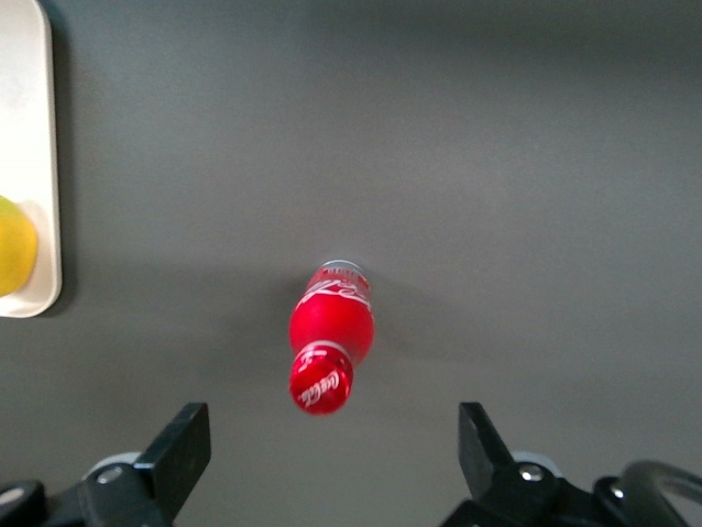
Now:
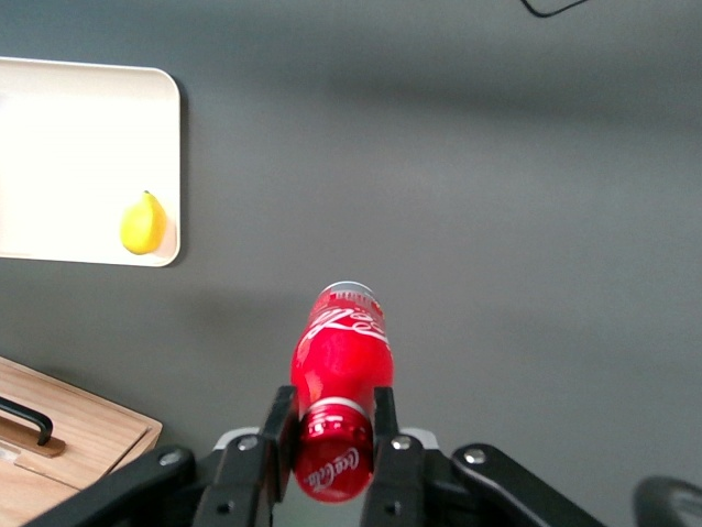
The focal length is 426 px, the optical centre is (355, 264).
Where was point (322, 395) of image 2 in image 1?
moved
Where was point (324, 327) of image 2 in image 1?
moved
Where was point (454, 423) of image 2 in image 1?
out of view
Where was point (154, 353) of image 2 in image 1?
[25, 453]
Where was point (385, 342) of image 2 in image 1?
moved
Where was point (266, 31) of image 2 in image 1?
out of view
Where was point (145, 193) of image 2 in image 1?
out of view
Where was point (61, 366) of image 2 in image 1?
out of view
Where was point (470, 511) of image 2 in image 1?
on the gripper
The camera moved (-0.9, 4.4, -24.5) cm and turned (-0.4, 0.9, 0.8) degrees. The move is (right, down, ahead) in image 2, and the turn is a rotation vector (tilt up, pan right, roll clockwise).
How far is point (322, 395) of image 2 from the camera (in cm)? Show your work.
Same point in image 1: it moved, so can't triangulate
Depth ≈ 15.4 cm
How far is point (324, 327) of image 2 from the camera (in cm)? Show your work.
Same point in image 1: it moved, so can't triangulate
Depth ≈ 19.4 cm
